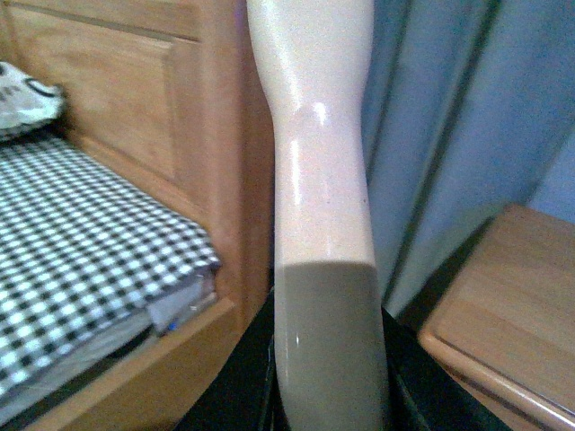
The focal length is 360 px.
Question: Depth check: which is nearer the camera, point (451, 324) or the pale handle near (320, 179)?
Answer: The closer one is the pale handle near (320, 179).

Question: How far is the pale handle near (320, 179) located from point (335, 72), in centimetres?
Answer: Roughly 3.1 centimetres.

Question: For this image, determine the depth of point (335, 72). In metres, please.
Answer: Around 0.092 metres.

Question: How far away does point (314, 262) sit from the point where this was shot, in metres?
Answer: It's roughly 0.074 metres from the lens.

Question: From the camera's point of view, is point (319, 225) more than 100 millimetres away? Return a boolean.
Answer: false

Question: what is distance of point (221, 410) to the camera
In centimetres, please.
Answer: Approximately 5.9 centimetres.

